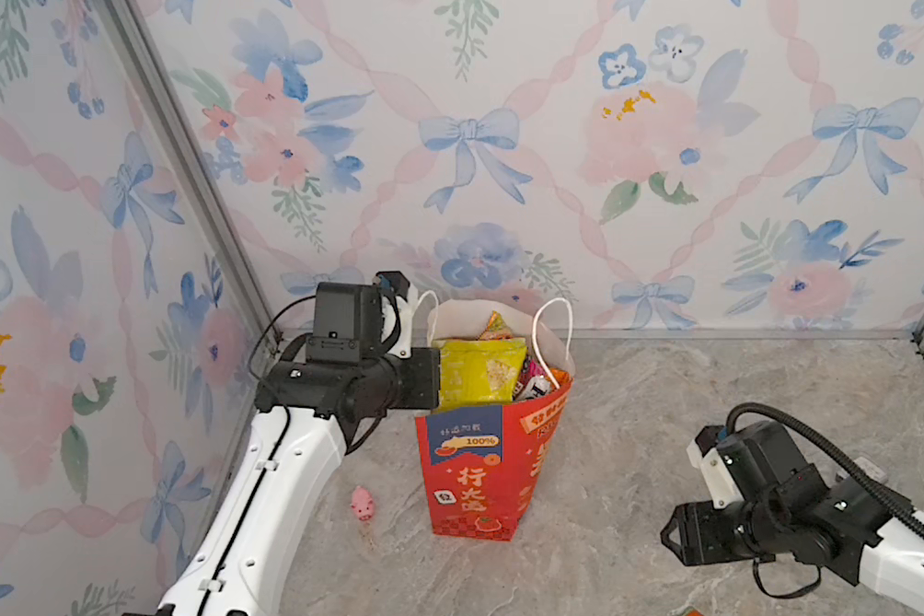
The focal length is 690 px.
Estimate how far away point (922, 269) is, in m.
1.160
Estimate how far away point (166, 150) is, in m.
0.948
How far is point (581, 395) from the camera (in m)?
1.146
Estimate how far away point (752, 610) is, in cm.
91.4
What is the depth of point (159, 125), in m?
0.922
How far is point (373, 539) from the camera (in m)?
0.978
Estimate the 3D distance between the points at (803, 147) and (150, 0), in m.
0.876
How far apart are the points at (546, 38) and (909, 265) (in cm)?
70.6
